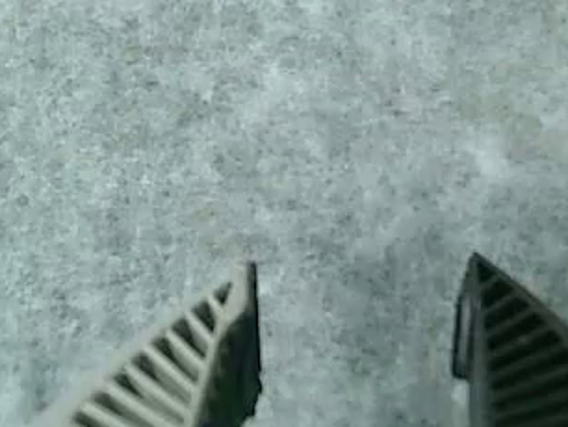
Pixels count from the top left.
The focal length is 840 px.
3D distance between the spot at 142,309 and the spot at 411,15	2.6 inches
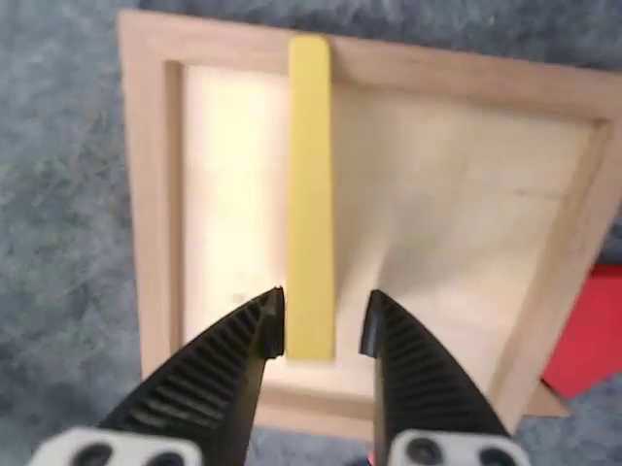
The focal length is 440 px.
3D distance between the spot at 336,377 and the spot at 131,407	3.4 inches
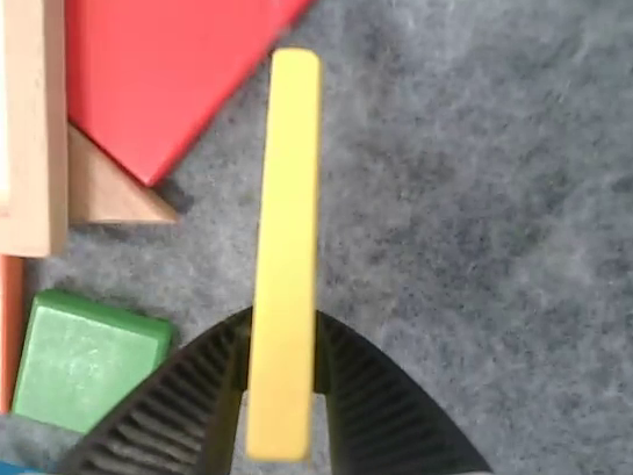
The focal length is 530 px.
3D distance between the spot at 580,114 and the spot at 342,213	2.5 inches
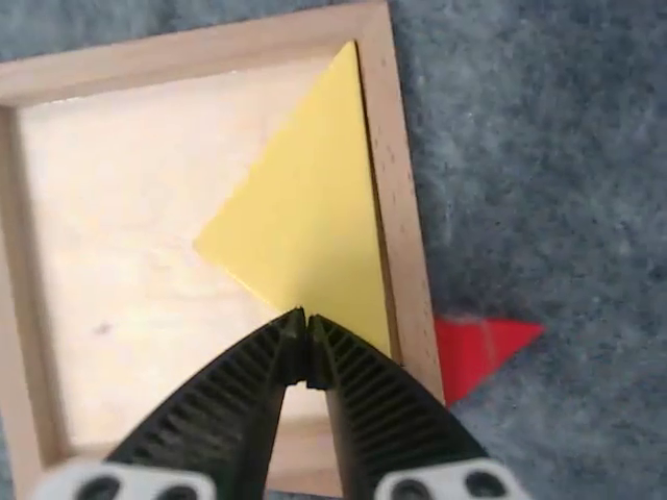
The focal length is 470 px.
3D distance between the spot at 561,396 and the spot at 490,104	3.5 inches
